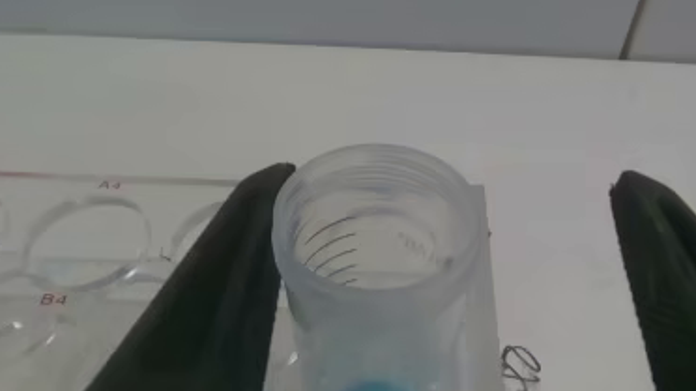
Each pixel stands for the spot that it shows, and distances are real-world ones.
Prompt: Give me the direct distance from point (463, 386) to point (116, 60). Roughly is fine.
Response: 10 inches

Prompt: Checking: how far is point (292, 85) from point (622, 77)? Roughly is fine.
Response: 7 inches

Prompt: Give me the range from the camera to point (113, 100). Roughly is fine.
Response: 12 inches

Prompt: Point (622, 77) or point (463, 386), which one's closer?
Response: Point (463, 386)

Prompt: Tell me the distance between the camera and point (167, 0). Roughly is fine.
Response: 13 inches

